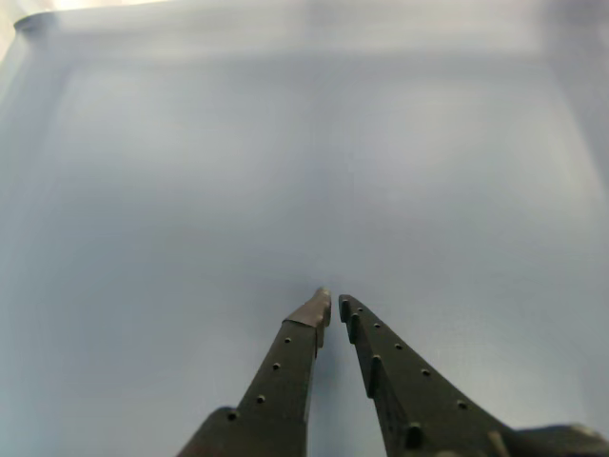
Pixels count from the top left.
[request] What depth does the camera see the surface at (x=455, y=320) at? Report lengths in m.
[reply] 0.128 metres
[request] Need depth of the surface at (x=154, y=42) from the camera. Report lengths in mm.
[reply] 193 millimetres
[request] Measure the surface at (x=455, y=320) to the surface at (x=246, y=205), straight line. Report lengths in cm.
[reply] 13.7 centimetres
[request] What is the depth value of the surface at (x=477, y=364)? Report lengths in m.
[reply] 0.122 metres
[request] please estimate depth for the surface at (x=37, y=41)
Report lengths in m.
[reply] 0.196 metres
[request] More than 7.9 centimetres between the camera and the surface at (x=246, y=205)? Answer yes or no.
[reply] yes
